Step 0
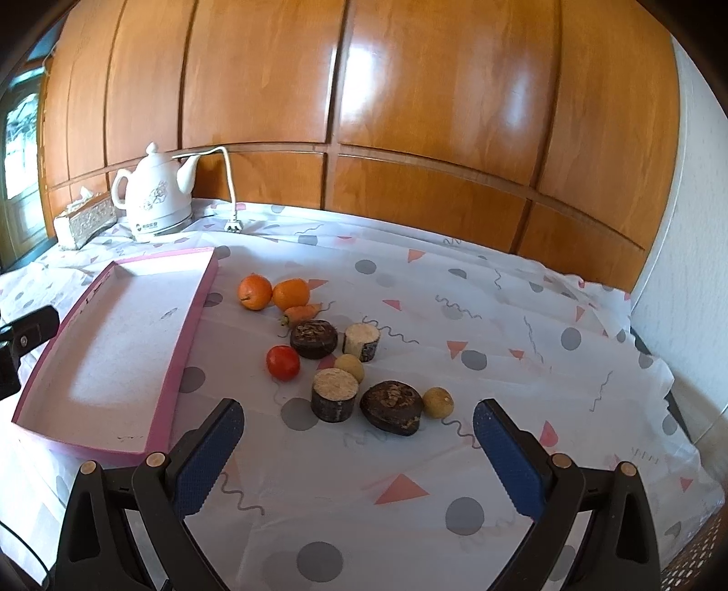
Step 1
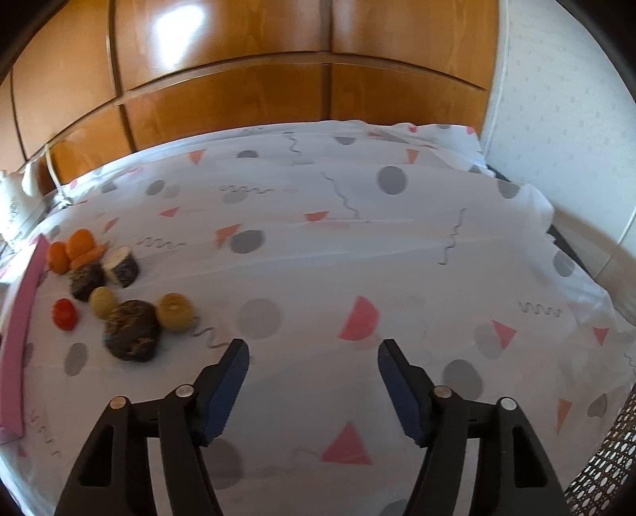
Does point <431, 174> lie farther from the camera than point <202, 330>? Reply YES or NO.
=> YES
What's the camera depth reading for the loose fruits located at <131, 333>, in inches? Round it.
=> Around 5 in
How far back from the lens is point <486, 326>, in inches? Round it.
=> Around 6 in
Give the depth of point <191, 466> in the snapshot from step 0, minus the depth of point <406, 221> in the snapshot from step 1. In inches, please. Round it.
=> -6 in
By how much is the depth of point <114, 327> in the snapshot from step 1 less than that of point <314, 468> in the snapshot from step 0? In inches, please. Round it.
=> 2 in
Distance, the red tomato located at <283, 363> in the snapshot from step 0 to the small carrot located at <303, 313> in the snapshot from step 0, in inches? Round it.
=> Around 3 in
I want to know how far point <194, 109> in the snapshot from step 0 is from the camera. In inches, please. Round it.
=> Around 16 in
